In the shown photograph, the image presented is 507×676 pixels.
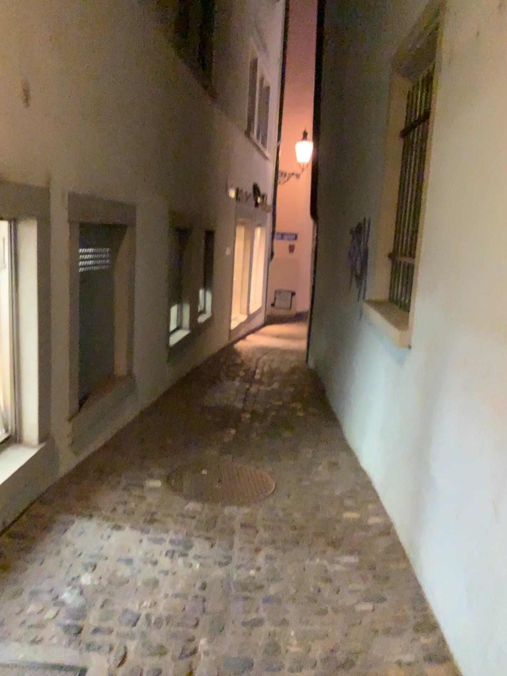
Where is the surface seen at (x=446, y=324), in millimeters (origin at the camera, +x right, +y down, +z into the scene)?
(768, -23, 2238)

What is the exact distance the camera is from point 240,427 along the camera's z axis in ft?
15.9

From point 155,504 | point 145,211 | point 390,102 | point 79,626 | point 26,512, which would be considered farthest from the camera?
point 145,211

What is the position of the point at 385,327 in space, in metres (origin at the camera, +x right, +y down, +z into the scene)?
(0.78, -0.02, 3.32)

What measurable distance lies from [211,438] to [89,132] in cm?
242

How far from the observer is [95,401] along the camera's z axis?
381 cm

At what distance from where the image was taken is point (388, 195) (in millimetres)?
3789

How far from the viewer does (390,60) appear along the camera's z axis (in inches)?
147

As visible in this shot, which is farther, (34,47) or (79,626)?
(34,47)

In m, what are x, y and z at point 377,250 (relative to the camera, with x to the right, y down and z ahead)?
(0.88, -0.56, 3.96)

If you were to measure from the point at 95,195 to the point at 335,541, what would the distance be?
2.45 metres

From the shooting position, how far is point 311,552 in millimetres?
2721

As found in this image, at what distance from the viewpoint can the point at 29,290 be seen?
287 centimetres

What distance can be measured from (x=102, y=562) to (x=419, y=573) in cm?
137

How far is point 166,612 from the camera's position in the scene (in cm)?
218

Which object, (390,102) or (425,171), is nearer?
(425,171)

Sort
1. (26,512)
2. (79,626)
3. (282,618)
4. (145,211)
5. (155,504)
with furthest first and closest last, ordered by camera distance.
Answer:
(145,211) → (155,504) → (26,512) → (282,618) → (79,626)

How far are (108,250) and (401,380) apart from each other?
7.45 ft

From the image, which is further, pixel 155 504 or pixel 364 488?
pixel 364 488

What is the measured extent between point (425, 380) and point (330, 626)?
1.07 m

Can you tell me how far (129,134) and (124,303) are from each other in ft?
4.14

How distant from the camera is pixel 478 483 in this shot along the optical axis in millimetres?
1778

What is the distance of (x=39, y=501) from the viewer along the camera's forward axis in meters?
3.01
